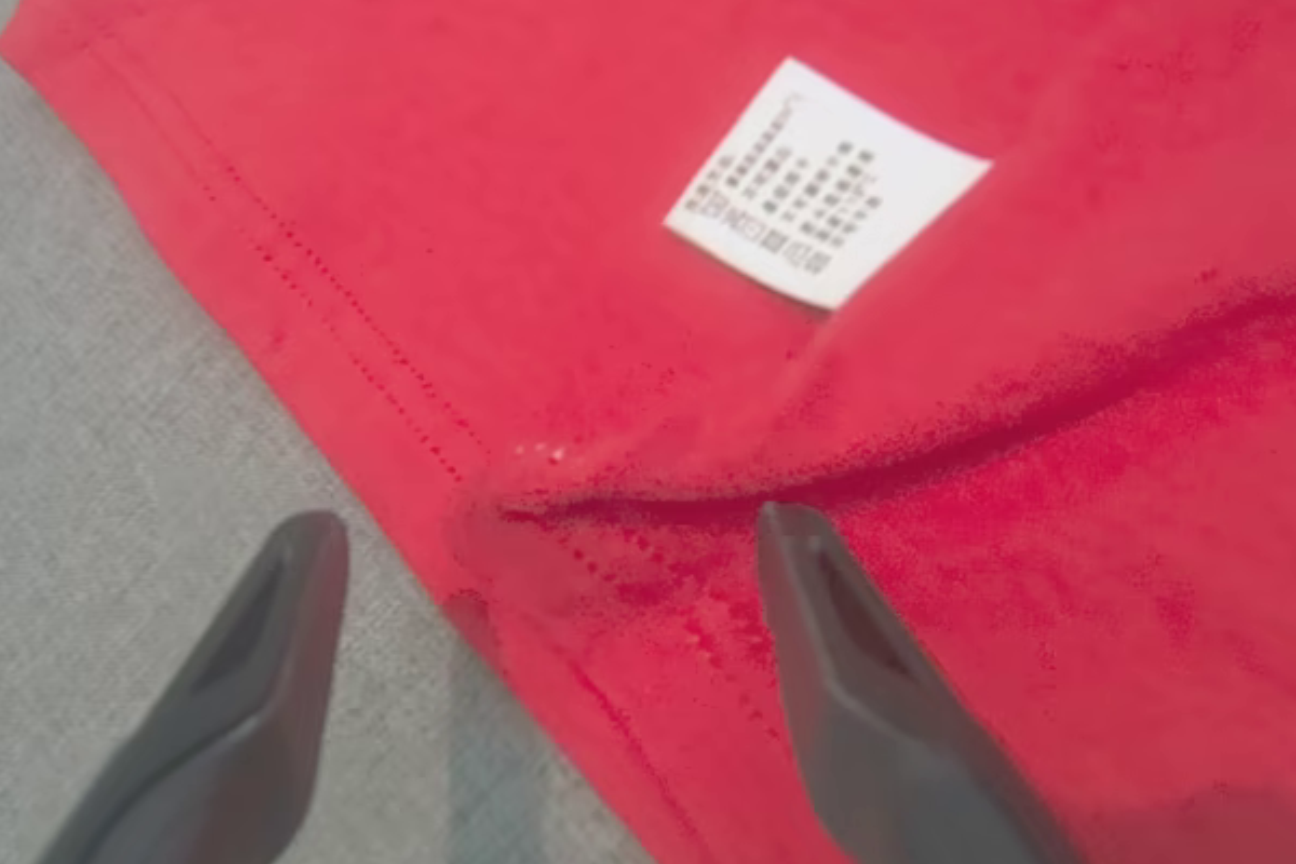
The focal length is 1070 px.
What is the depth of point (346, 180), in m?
0.16
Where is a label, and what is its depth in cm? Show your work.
Position in the image: (826, 180)
Opposite edges: (770, 288), (876, 110)
Span in the image = √((876 - 770)² + (288 - 110)²) = 207 px
Actual span ≈ 2.5 cm
Distance from the camera = focal length · actual span / span in the image = 1070 · 2.5 / 207 = 12.9 cm
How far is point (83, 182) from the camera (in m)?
0.20
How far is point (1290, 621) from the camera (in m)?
0.10
